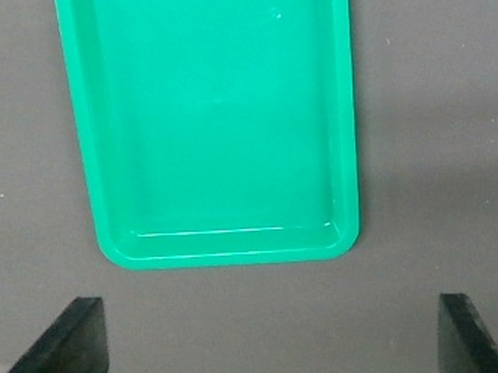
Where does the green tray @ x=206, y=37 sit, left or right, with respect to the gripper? Left
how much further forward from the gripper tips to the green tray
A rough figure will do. 39 centimetres
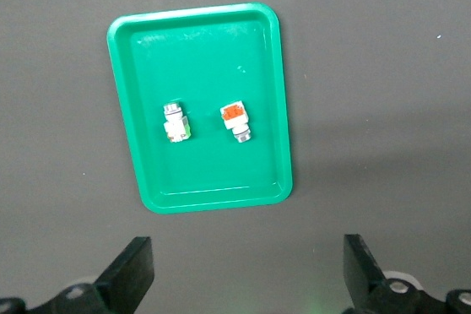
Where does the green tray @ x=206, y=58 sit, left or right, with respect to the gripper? Left
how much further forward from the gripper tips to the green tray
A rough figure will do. 38 centimetres
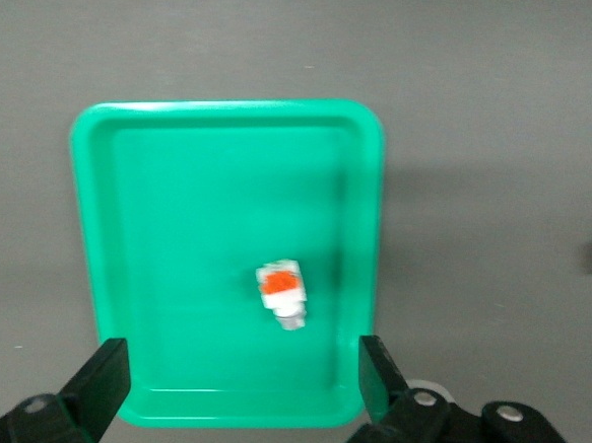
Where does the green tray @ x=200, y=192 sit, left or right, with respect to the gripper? Left
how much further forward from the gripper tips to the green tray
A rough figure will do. 21 centimetres
